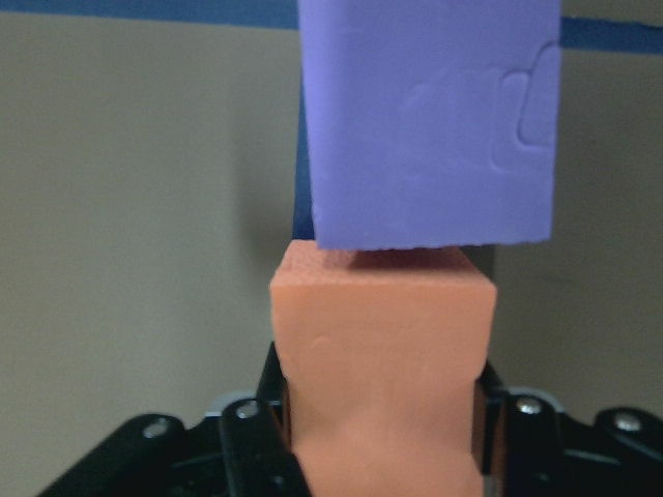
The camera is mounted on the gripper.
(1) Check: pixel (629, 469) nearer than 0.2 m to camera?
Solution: Yes
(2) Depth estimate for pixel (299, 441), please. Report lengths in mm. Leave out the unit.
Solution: 128
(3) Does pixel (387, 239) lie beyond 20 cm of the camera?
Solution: No
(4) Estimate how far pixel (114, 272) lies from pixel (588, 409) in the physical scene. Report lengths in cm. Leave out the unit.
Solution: 19.5
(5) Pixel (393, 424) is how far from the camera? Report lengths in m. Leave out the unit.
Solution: 0.127
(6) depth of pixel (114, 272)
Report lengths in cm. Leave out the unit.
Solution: 19.3
